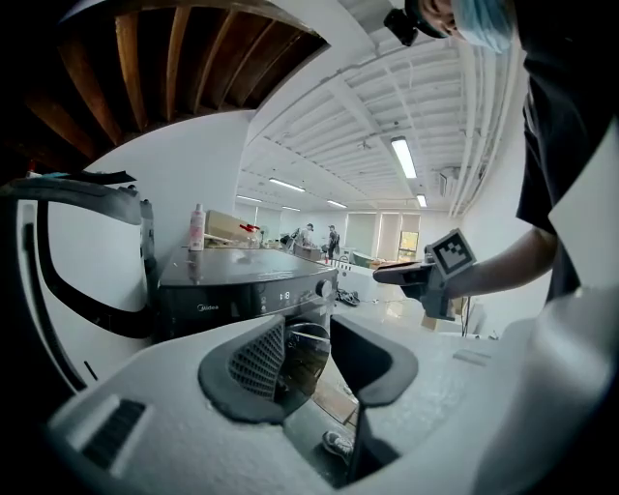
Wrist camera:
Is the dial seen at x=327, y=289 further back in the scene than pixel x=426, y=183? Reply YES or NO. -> NO
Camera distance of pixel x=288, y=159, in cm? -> around 280.7cm
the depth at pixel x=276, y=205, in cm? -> around 614.8cm
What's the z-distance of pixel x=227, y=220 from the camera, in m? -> around 1.530m
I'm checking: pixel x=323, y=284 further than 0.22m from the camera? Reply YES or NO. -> YES
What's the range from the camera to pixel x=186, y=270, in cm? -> around 32.9cm
